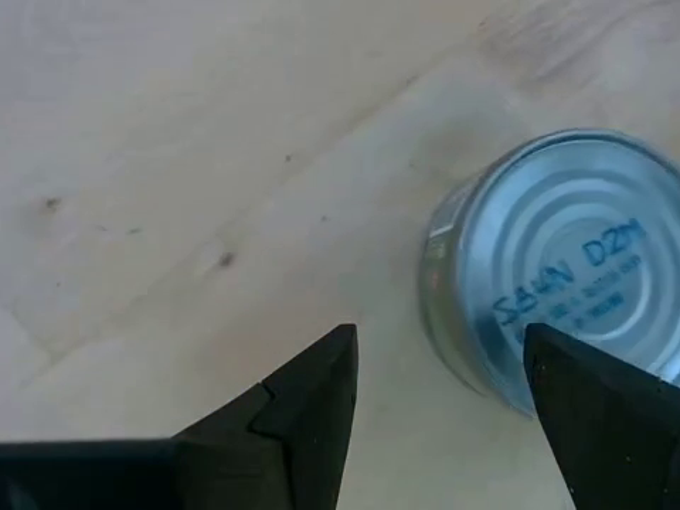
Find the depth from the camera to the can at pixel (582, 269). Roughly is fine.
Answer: 121 mm
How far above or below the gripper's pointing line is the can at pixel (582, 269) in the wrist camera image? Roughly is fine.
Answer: Up 12 mm
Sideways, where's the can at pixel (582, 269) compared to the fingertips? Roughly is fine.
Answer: Right 38 mm
